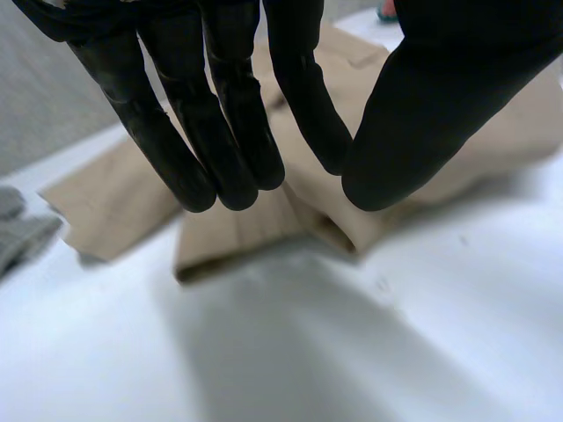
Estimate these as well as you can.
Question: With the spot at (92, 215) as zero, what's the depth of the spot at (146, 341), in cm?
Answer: -10.8

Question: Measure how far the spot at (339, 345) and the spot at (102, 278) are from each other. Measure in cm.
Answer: 18.6

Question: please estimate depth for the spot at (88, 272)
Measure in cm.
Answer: 26.8

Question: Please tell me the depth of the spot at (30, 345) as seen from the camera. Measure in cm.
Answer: 22.4

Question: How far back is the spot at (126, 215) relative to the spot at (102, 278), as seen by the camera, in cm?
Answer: 4.5

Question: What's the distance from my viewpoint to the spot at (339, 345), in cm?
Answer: 18.1

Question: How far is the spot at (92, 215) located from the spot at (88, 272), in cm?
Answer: 6.9

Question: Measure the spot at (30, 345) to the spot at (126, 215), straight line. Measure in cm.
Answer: 12.0

